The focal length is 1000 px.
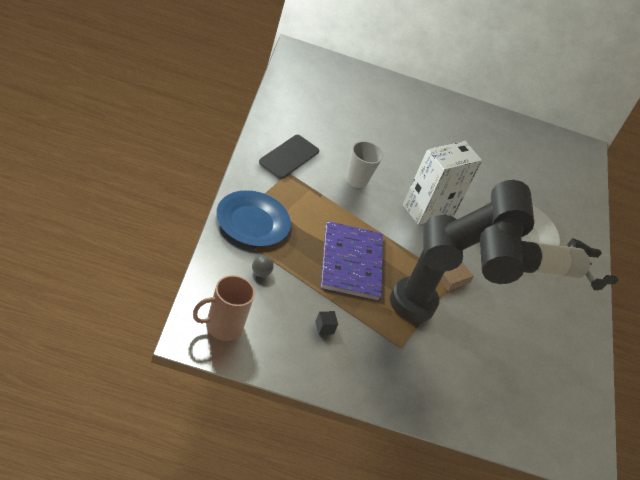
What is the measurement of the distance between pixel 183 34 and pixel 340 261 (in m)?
2.071

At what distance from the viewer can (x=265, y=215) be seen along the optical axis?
209.7 centimetres

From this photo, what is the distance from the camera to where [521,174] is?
7.946ft

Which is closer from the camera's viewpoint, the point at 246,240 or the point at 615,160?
the point at 246,240

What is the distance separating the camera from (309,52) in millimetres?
2539

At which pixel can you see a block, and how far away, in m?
(326, 322), 1.910 m

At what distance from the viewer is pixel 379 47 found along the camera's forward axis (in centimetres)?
253.6

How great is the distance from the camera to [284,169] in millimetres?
2202

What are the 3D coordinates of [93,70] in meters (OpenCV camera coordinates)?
(-0.809, -0.606, 3.580)

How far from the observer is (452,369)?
1.952 meters

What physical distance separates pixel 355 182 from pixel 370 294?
32.3 cm

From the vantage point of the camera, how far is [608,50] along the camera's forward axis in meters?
2.422

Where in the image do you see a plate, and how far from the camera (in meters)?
[253, 218], 2.083 meters

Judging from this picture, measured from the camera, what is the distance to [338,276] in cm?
201.8

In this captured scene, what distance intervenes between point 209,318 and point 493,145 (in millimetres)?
966

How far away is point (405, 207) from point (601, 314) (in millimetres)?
483

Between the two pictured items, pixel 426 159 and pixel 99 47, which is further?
pixel 99 47

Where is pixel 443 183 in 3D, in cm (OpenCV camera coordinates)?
(26.2, -12.0, 212.8)
